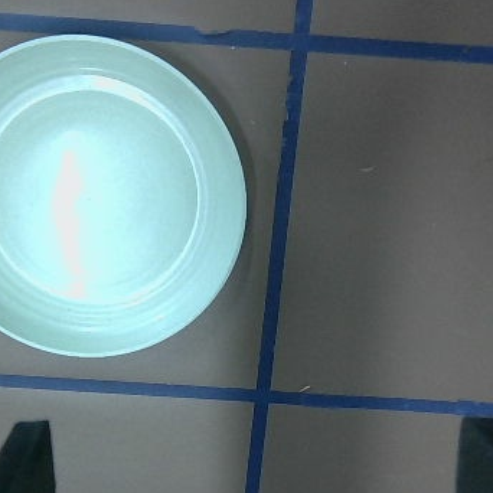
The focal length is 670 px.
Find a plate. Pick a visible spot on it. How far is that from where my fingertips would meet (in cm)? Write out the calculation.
Where the fingertips would meet: at (254, 431), depth ≈ 15.9 cm
Plate: at (84, 186), depth ≈ 42.3 cm
Forward = object depth - fingertip depth = 42.3 - 15.9 = 26.4 cm
Right of the fingertips ≈ -8.8 cm
Down from the fingertips ≈ -9.0 cm
Total distance = sqrt(forward^2 + right^2 + down^2) = sqrt(26.4^2 + (-8.8)^2 + (-9.0)^2) = 29.2 cm
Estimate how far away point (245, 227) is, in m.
0.437
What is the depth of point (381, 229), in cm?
43.7
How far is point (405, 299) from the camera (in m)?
0.451
